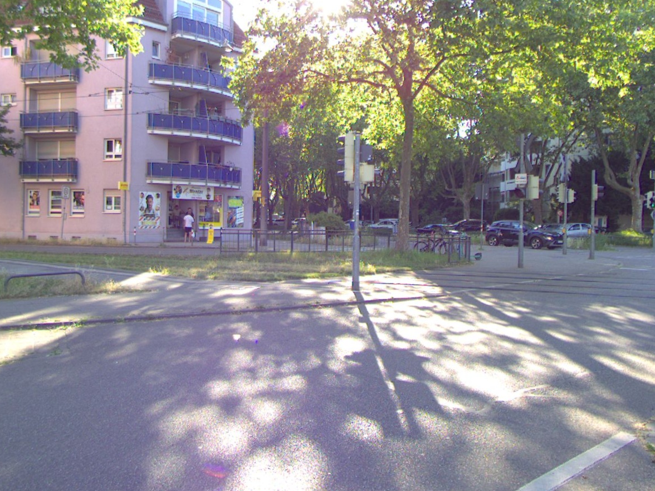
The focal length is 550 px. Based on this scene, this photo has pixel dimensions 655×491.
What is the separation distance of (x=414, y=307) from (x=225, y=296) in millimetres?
3553

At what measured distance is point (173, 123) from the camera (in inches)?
1209

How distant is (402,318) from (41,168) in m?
27.8

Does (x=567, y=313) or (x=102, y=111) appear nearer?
(x=567, y=313)

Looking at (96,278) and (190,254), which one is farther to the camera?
(190,254)

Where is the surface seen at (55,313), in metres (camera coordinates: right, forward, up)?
(-4.24, 8.23, -1.02)

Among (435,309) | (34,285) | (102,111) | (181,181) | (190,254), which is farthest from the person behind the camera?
(181,181)

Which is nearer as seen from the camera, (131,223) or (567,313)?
(567,313)

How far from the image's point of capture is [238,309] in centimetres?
932

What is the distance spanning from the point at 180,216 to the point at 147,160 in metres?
4.59

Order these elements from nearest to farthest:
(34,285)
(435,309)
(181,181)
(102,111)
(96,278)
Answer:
(435,309)
(34,285)
(96,278)
(102,111)
(181,181)

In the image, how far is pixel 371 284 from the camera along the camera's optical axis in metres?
13.0

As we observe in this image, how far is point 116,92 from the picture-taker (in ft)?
97.2

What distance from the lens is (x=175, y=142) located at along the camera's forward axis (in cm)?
3346

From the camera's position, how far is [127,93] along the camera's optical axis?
95.9ft

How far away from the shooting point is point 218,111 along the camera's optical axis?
1351 inches

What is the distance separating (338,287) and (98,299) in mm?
5039

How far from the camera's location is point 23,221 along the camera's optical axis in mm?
30720

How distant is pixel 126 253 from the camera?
20.1 m

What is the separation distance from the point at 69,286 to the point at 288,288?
181 inches

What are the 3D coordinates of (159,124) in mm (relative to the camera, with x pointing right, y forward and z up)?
(-9674, 30331, 6634)

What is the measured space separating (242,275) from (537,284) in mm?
7266

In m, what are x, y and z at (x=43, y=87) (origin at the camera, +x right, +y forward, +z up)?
(-16.88, 30.77, 9.04)
